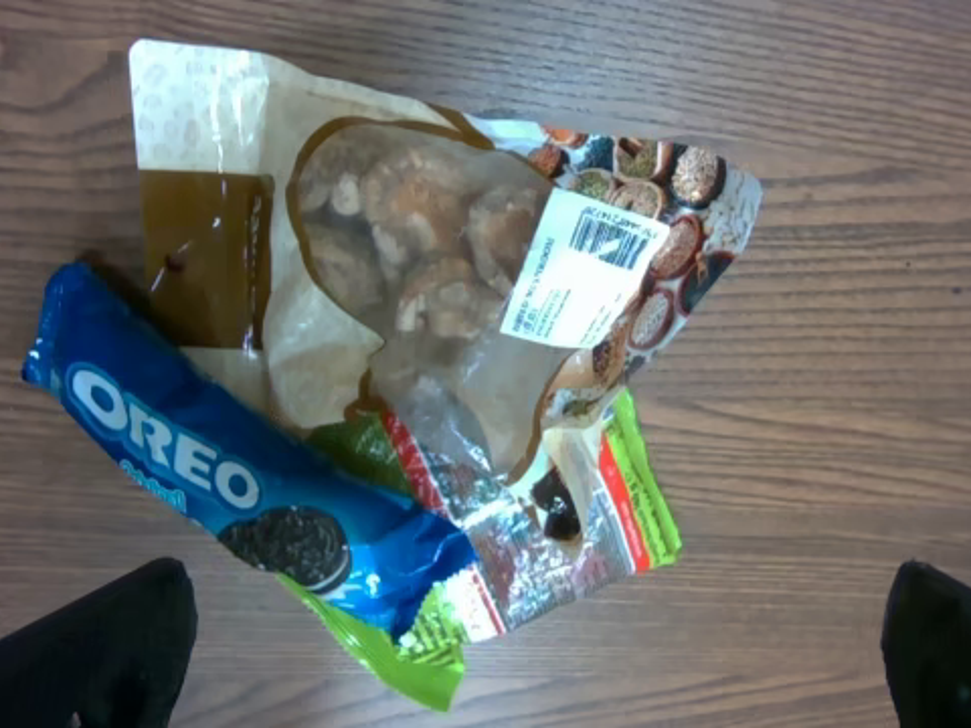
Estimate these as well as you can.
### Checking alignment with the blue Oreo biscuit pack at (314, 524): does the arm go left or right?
left

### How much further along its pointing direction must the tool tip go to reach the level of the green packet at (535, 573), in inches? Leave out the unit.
5.8

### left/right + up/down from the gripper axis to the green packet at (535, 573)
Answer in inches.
right 0.1 / down 5.4

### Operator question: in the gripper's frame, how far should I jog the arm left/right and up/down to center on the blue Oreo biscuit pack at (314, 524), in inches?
left 3.0 / down 3.0

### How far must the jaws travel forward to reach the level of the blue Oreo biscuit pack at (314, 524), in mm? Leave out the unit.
110

